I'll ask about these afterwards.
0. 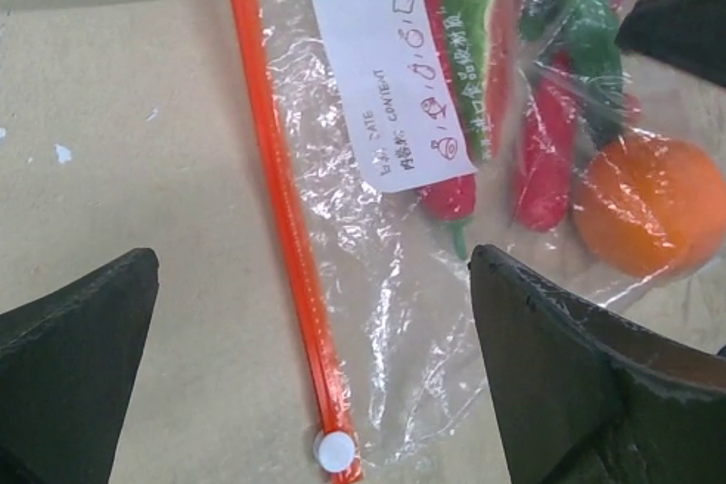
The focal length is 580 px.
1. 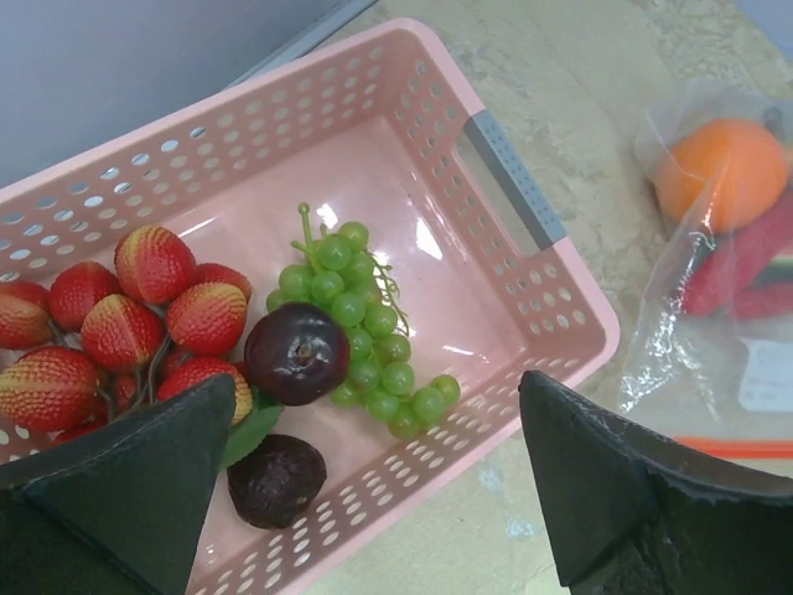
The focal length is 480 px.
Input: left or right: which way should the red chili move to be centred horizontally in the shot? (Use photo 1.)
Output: left
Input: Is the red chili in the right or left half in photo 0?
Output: right
